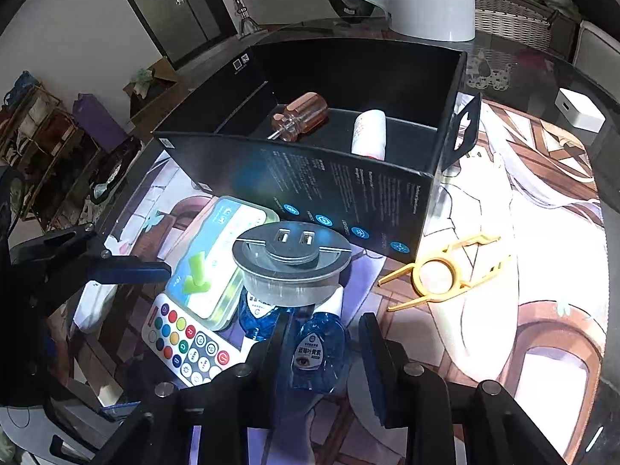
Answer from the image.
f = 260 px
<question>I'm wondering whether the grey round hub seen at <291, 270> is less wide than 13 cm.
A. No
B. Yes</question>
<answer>B.</answer>
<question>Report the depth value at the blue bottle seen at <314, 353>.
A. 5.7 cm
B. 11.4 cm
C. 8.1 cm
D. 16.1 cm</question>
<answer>B.</answer>
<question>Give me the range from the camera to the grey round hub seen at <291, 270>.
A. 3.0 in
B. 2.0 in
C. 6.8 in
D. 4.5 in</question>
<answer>D.</answer>
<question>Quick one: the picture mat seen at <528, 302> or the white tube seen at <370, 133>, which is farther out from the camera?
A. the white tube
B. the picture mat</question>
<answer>A.</answer>
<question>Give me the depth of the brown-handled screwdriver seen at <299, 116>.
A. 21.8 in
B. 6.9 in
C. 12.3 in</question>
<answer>B.</answer>
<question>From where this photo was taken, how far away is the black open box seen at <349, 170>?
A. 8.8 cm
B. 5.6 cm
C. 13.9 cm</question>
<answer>A.</answer>
